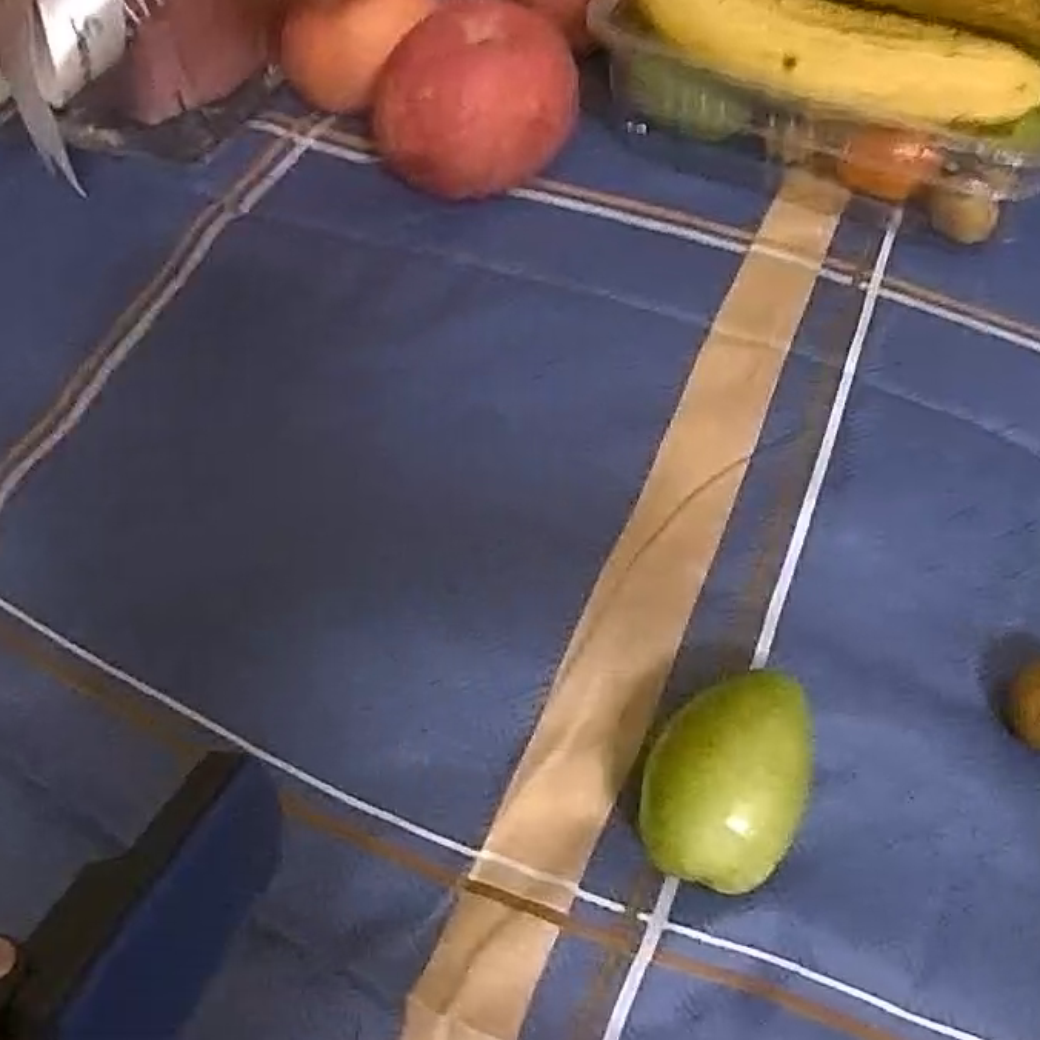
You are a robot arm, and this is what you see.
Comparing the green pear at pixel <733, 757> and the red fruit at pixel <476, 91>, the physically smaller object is the green pear.
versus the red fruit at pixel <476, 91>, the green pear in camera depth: closer
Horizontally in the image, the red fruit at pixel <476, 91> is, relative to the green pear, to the left.
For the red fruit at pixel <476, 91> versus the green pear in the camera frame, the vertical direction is up.
